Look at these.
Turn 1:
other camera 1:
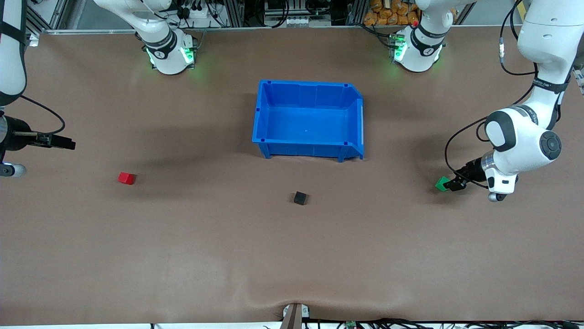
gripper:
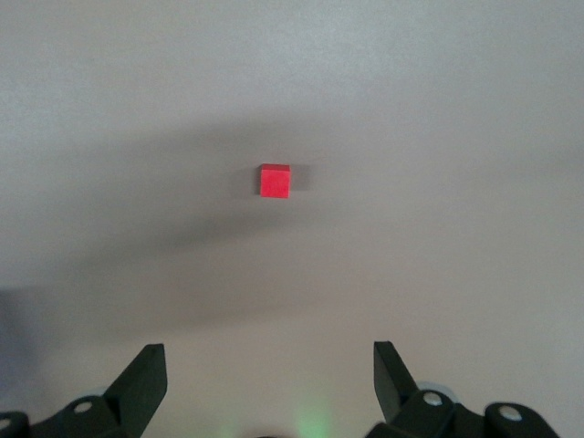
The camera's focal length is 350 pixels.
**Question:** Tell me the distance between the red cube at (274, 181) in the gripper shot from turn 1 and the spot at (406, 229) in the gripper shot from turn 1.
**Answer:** Around 0.203 m.

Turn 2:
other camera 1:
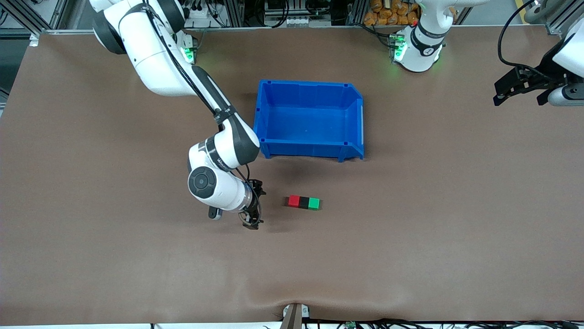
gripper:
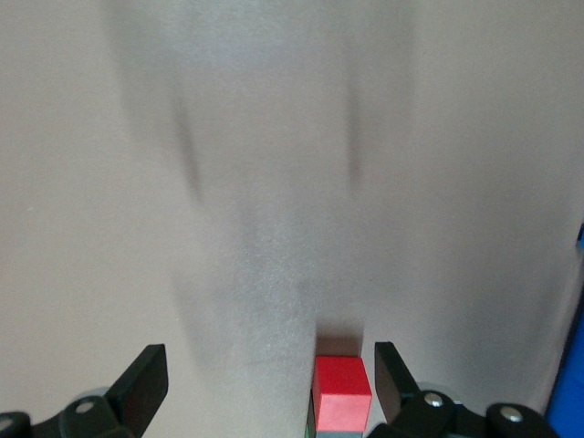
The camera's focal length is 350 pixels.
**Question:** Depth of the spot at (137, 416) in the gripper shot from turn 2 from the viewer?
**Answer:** Around 0.121 m.

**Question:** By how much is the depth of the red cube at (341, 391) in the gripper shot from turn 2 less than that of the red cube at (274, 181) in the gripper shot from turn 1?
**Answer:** 0.199 m.

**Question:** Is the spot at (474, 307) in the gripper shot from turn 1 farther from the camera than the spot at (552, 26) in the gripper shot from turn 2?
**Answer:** Yes.

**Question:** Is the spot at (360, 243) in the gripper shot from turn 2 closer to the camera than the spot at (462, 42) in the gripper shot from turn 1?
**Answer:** Yes.

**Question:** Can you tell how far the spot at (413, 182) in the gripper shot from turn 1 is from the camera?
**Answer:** Around 0.473 m.

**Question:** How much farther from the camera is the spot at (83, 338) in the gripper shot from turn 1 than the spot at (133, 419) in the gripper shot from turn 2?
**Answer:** 0.418 m.

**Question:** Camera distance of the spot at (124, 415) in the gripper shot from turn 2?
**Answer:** Around 0.113 m.

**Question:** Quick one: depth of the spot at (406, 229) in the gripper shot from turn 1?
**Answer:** Around 0.497 m.

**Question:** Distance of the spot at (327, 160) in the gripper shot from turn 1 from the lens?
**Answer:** Around 0.458 m.

